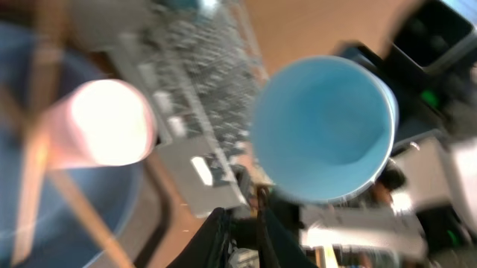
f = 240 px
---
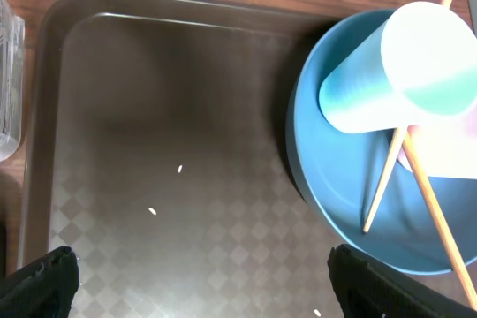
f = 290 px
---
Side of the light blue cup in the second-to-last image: right.
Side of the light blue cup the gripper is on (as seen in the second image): left
